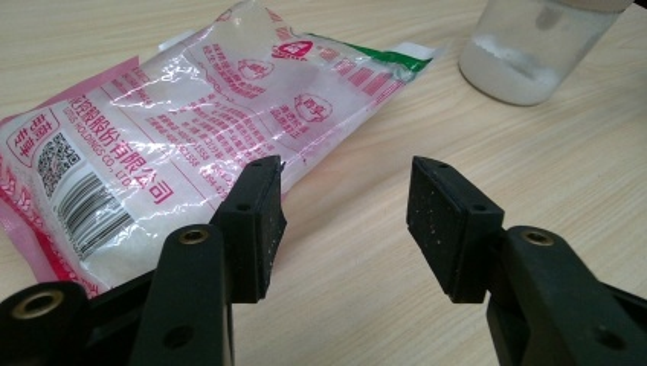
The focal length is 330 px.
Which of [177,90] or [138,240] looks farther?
[177,90]

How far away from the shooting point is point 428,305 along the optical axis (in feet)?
0.514

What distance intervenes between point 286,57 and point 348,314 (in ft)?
0.471

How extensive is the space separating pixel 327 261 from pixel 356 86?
96 millimetres

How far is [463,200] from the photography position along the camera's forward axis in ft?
0.267

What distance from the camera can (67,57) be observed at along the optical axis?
0.748ft

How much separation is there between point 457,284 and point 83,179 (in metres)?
0.137

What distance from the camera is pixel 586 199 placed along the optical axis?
20.9cm

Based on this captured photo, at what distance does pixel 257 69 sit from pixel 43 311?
15.6 centimetres

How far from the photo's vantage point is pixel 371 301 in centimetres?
15.5

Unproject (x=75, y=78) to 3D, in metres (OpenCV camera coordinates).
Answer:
(-0.164, -0.069, 0.217)

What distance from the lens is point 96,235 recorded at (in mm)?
118

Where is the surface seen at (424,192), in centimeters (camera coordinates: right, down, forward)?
(3.0, 0.3, 9.9)

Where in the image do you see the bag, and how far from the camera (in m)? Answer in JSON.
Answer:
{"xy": [174, 138], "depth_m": 0.139}

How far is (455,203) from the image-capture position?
3.19 inches

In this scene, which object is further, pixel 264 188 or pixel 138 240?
pixel 138 240

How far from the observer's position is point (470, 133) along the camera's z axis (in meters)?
0.233
